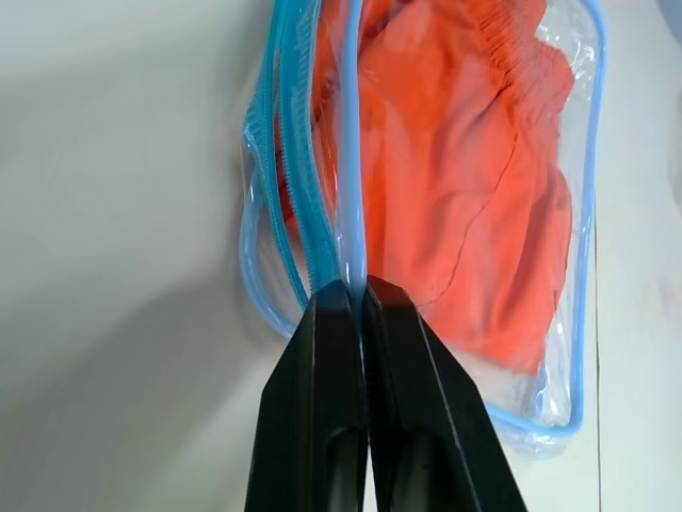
Depth reading at the spot at (364,267), in centimetres? Roughly is fine. Return JSON. -> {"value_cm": 9}
depth check: the spot at (151,99) vs the spot at (63,364), which is farther
Return JSON. -> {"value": "spot at (151,99)"}
depth of the spot at (279,406)
Give it in centimetres. Roughly is fine. Return JSON. -> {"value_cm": 6}
Figure out whether the spot at (485,66) or the spot at (216,94) is nearer the camera. Return JSON. -> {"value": "spot at (216,94)"}
Quick check: how far is the spot at (63,364) from the spot at (485,66), in centimetres? Roughly is fine. Return JSON. -> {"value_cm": 19}
what depth is the spot at (147,63) at
Give it in centimetres. Roughly is fine. Return JSON. -> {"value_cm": 12}
